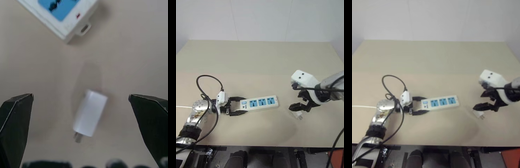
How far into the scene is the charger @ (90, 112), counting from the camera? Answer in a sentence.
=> The charger @ (90, 112) appears at a camera distance of 17.8cm.
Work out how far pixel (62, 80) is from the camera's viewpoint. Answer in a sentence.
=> The z-distance from the camera to pixel (62, 80) is 20.2cm.
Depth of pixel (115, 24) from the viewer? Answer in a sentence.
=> The estimated depth of pixel (115, 24) from the camera is 20.7cm.
